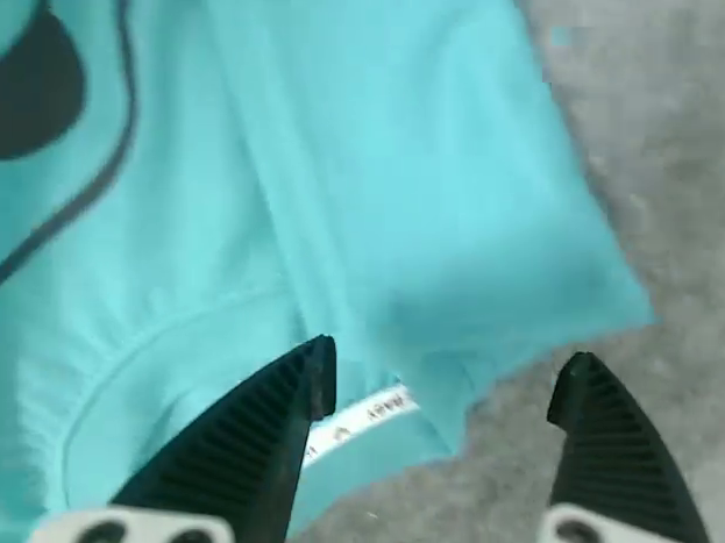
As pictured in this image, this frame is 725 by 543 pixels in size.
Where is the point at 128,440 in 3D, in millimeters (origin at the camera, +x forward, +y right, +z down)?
(168, -74, 53)

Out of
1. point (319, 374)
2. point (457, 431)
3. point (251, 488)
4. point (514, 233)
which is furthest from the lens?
point (457, 431)

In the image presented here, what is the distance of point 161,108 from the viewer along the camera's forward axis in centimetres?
13.3

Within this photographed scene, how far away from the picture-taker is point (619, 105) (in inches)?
5.37

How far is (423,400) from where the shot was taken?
164 millimetres

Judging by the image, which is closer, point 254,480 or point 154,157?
point 254,480

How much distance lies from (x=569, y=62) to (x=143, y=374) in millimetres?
147

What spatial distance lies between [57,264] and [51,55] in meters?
0.054

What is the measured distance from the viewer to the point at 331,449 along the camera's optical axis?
6.72 inches

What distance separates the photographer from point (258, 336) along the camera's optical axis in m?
0.156

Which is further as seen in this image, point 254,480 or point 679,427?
point 679,427

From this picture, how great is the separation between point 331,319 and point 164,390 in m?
0.056

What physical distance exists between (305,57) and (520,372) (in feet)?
0.366

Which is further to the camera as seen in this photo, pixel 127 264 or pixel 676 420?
pixel 676 420

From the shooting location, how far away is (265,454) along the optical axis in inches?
3.67

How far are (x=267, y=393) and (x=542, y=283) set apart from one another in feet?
0.271

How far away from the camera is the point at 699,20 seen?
13.0 centimetres

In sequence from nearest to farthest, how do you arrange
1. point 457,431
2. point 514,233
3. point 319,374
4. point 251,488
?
point 251,488, point 319,374, point 514,233, point 457,431

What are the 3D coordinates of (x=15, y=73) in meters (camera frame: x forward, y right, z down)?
(0.128, -0.084, -0.048)

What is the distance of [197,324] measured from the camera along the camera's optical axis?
153 mm

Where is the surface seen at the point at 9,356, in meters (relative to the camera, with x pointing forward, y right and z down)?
(0.155, -0.103, 0.025)

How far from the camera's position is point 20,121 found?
132 mm
